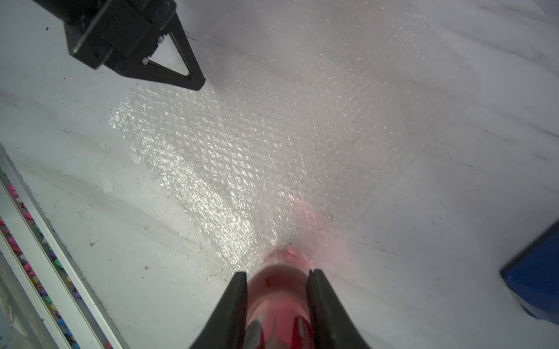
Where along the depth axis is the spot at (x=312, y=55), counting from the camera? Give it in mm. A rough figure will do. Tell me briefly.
Depth: 272 millimetres.
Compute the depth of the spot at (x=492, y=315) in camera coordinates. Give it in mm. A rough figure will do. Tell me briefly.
About 246 millimetres.
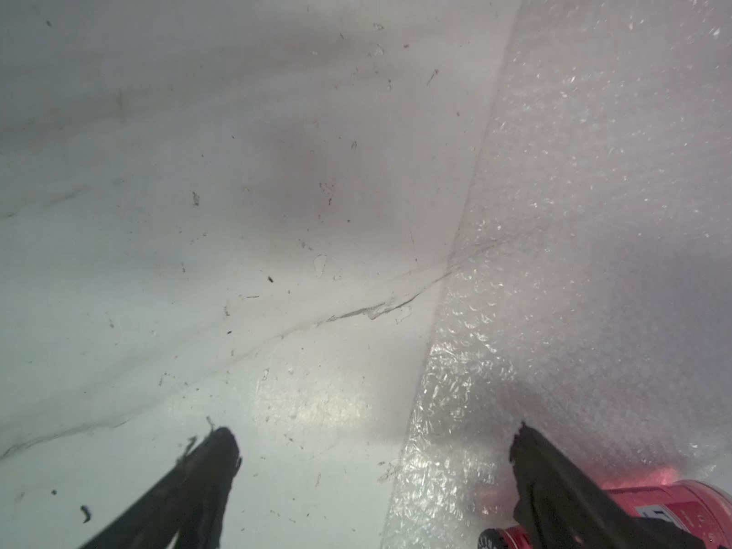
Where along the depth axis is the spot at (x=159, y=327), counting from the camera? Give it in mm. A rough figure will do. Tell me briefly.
Depth: 156 millimetres.
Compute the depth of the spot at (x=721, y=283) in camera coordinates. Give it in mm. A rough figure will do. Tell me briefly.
About 228 millimetres.
